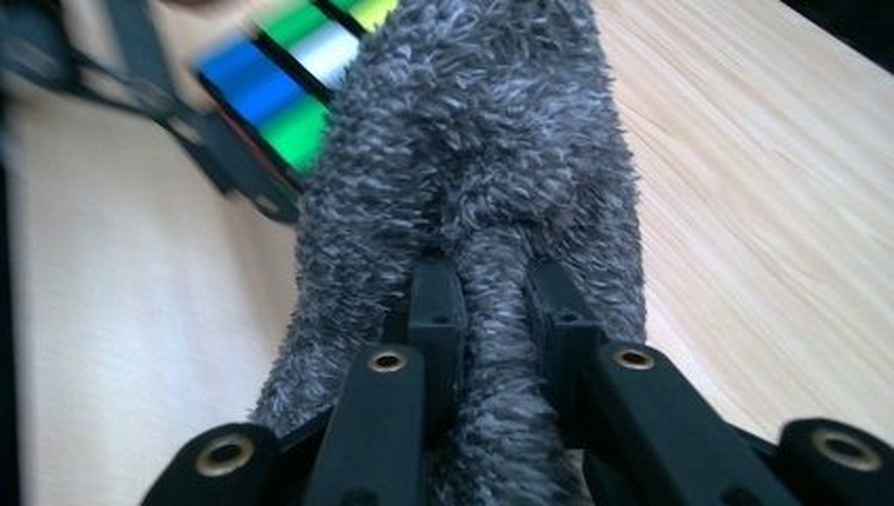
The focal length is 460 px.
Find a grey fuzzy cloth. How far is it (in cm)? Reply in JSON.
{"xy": [473, 165], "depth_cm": 9.4}
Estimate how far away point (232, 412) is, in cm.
17.5
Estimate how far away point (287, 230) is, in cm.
22.3
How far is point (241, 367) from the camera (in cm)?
18.5
